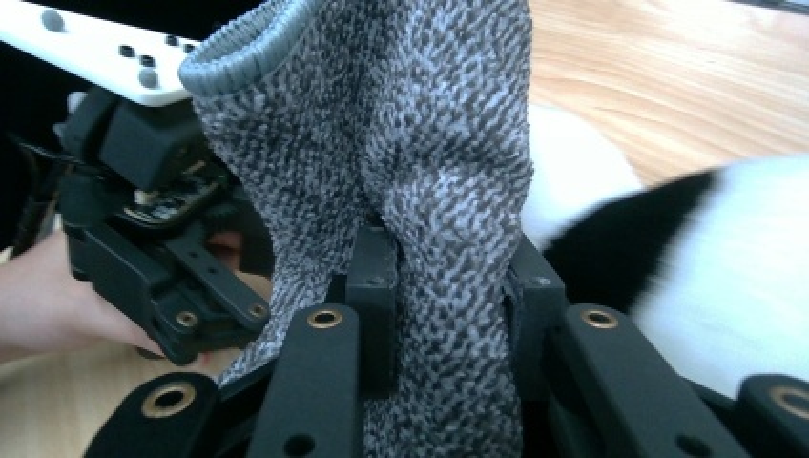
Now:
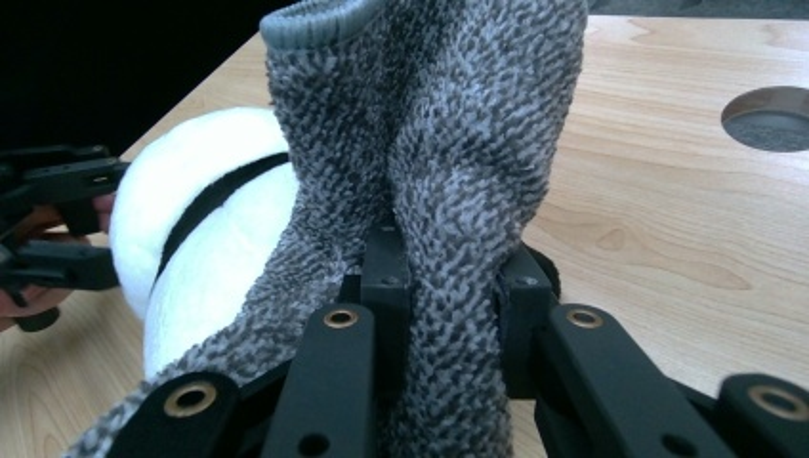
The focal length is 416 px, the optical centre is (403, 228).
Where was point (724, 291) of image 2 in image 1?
out of view
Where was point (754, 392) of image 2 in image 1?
on the gripper
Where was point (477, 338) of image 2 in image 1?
moved
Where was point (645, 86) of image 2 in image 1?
out of view
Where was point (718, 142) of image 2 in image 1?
out of view
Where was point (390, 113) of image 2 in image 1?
moved
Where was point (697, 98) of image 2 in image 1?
out of view
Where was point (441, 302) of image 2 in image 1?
moved
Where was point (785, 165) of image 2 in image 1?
out of view
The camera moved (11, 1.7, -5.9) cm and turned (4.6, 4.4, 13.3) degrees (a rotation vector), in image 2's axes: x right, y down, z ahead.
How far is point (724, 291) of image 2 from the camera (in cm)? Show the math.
In image 1: out of view, so can't triangulate
Depth by eye ≈ 18.3 cm
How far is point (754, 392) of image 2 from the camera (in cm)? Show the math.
In image 1: it moves with the camera, so can't triangulate
Depth by eye ≈ 5.6 cm
